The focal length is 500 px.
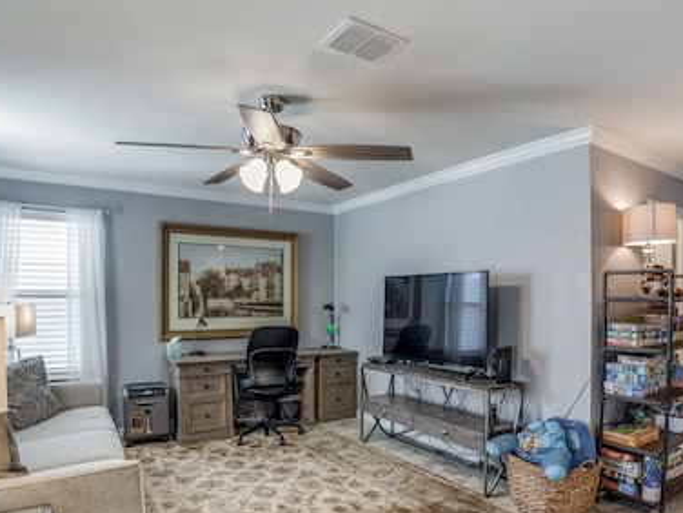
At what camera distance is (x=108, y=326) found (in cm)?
496

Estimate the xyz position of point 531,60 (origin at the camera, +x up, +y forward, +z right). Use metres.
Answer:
(0.92, 2.41, 0.92)

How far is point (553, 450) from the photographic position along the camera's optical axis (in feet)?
9.39

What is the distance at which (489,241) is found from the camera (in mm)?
3970

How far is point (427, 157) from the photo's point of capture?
4027 mm

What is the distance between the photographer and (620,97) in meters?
2.76

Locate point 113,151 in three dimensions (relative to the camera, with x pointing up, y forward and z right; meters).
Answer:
(0.79, 4.15, -1.74)

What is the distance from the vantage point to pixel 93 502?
189 centimetres

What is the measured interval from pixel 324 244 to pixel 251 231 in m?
0.92

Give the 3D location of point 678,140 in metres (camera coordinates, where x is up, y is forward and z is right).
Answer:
(0.80, 3.41, 2.38)

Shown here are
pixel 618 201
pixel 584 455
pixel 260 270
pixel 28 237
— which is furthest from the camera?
pixel 260 270

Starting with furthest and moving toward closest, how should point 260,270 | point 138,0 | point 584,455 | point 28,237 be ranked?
point 260,270, point 28,237, point 584,455, point 138,0

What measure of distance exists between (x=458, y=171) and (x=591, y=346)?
1.84 metres

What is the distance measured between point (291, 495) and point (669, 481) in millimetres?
2515

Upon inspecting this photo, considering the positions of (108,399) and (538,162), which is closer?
(538,162)

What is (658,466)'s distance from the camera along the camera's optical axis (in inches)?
110

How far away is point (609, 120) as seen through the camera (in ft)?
10.2

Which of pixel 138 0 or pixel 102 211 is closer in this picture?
pixel 138 0

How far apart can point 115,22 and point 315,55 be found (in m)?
0.83

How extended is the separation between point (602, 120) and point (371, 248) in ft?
9.19

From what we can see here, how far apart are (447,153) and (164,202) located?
2971 millimetres

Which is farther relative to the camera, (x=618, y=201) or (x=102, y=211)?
(x=102, y=211)

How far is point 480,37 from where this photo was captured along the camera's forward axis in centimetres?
221
